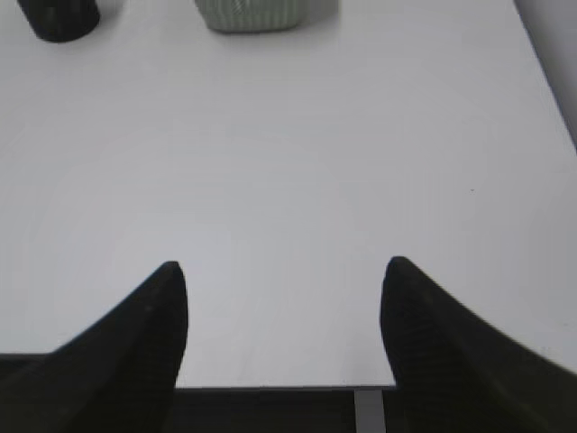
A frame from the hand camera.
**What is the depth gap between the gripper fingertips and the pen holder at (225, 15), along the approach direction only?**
Approximately 42.6 cm.

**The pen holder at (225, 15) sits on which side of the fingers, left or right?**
Left.

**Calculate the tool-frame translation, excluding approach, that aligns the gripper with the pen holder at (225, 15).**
Left 5.7 cm, then up 5.5 cm.

